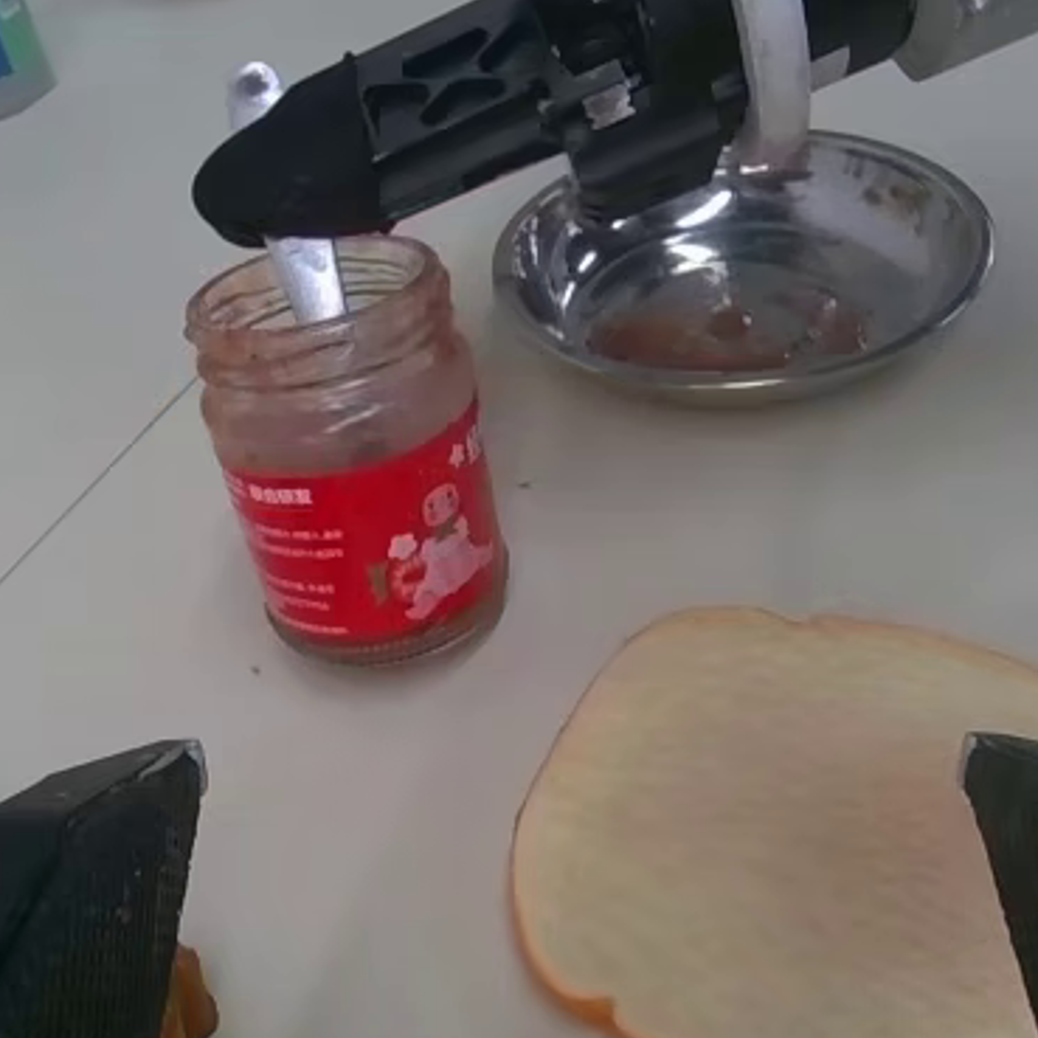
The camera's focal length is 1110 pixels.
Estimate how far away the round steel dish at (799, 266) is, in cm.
30.5
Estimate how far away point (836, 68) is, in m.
0.216
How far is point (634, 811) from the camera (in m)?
0.211
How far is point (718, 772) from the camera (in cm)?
21.4
